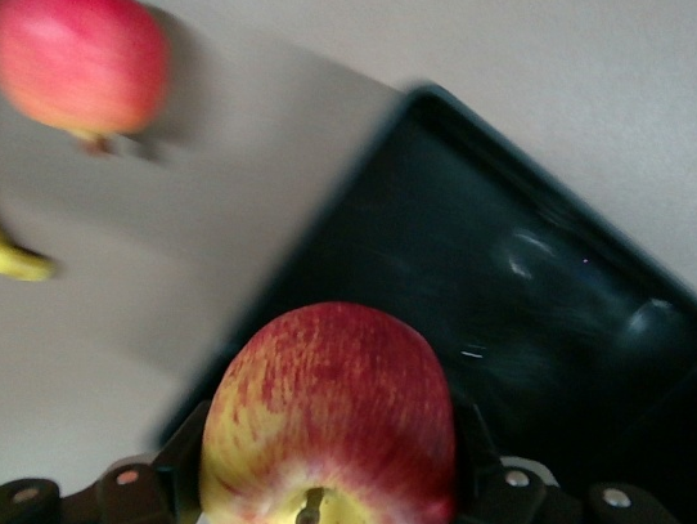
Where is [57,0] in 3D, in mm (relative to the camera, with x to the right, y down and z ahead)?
(-133, -120, 230)

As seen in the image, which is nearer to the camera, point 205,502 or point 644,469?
point 205,502

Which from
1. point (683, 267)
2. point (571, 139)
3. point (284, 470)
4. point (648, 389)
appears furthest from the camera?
point (648, 389)

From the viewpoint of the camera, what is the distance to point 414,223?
1.075 ft

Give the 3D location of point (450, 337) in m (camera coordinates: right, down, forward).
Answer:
(0.074, 0.055, 0.359)

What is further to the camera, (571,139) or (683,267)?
(683,267)

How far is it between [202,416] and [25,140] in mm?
268

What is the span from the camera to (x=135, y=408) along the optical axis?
0.395 metres

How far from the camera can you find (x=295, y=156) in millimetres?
316

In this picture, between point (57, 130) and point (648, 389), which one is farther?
point (648, 389)

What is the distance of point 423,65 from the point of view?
292mm

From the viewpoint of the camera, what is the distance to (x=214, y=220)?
33.5 centimetres

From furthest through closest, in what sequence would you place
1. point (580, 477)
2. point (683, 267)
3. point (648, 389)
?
point (580, 477), point (648, 389), point (683, 267)

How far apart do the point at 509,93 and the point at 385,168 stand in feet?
0.289

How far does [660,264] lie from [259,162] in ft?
0.920

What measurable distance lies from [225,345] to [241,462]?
0.863ft

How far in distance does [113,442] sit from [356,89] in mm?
333

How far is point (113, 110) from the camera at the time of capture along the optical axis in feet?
0.811

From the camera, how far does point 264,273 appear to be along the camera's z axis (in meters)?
0.348

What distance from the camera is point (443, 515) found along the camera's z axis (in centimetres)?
11.8

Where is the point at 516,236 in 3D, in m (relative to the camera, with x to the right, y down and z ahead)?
(0.112, -0.017, 0.328)

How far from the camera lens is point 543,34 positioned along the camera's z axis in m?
0.283

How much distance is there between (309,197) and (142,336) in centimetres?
16.4
